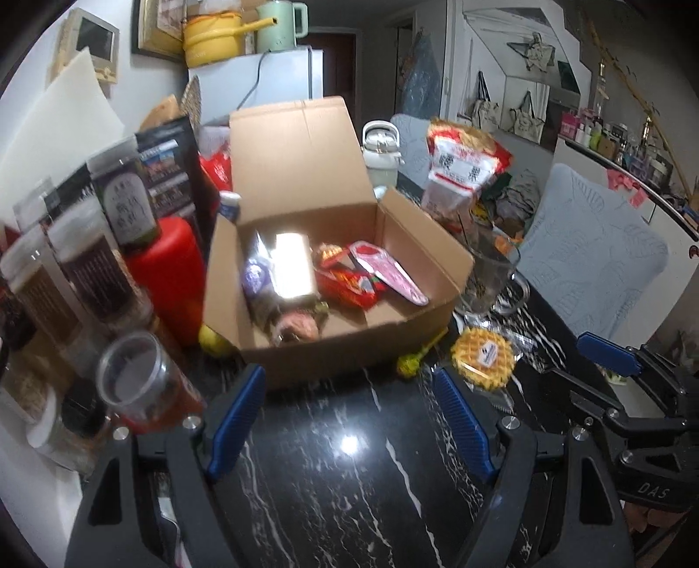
> When you look at this photo, can you tell me which of the two, the surface at (558, 203) or the surface at (300, 509), is positioned farther away from the camera that took it? Answer in a sentence.
In terms of distance to the camera, between the surface at (558, 203) and the surface at (300, 509) the larger belongs to the surface at (558, 203).
> Range to the surface at (462, 135)? Answer in a sentence.
The surface at (462, 135) lies at roughly 38.3 centimetres from the camera.
> I wonder if the surface at (232, 156) is further away from the camera than the surface at (304, 345). Write 1 for yes and 0 for no.
1
> What's the depth of the surface at (280, 359) in this frame? Answer in a sentence.
In camera coordinates, the surface at (280, 359) has a depth of 23.6 centimetres.
> Check whether the distance from the camera to the surface at (338, 423) is below 20 centimetres. Write 1 for yes and 0 for no.
0
> Any idea how far the surface at (558, 203) is from the surface at (300, 509)? Answer in a sentence.
Between the surface at (558, 203) and the surface at (300, 509), the distance is 87.0 centimetres.
